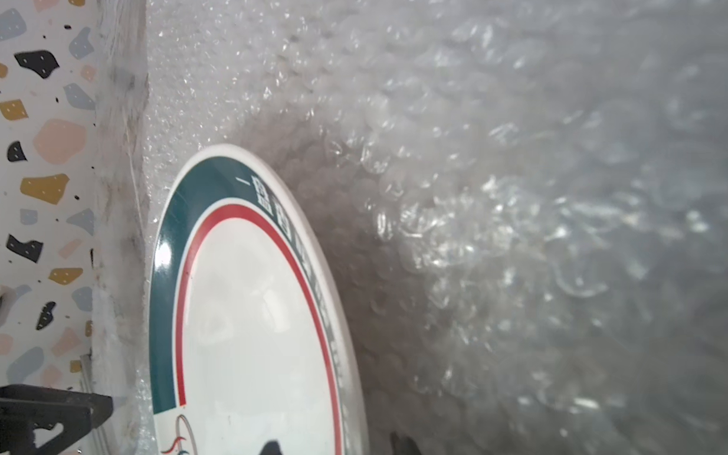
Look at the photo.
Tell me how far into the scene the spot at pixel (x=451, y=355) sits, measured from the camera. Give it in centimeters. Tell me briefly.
From the viewpoint of this photo, the spot at pixel (x=451, y=355) is 9.6 cm away.

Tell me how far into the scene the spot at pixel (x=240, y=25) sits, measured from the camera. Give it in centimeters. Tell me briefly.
From the viewpoint of this photo, the spot at pixel (x=240, y=25) is 17.5 cm away.

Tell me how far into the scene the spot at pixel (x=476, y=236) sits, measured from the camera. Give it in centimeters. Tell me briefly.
From the viewpoint of this photo, the spot at pixel (x=476, y=236) is 9.0 cm away.

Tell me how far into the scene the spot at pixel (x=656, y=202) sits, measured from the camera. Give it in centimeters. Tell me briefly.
From the viewpoint of this photo, the spot at pixel (x=656, y=202) is 6.8 cm away.

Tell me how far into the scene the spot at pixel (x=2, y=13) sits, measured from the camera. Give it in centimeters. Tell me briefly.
From the viewpoint of this photo, the spot at pixel (x=2, y=13) is 45.2 cm away.

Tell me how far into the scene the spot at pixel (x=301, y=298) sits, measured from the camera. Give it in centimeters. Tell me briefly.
From the viewpoint of this photo, the spot at pixel (x=301, y=298) is 12.9 cm away.

